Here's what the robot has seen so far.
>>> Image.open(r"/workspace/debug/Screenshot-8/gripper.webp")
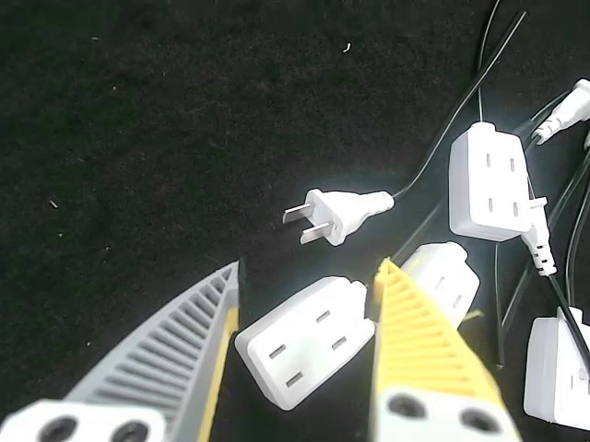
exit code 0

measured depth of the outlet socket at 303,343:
15 centimeters
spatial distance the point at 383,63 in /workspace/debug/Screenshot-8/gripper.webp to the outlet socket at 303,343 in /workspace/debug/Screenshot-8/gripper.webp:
13 centimeters
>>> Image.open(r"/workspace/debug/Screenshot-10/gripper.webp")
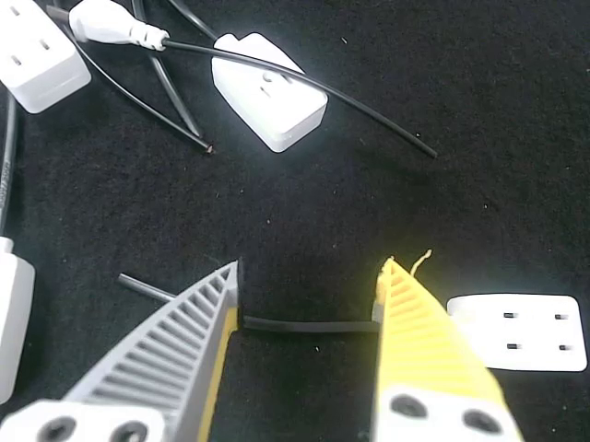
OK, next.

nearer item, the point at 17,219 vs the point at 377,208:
The point at 17,219
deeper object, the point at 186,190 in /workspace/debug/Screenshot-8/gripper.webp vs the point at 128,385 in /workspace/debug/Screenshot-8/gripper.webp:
The point at 186,190 in /workspace/debug/Screenshot-8/gripper.webp
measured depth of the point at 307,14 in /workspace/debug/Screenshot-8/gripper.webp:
18 centimeters
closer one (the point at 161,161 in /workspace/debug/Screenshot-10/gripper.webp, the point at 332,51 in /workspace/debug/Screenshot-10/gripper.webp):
The point at 161,161 in /workspace/debug/Screenshot-10/gripper.webp
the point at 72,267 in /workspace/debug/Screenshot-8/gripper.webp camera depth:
14 centimeters
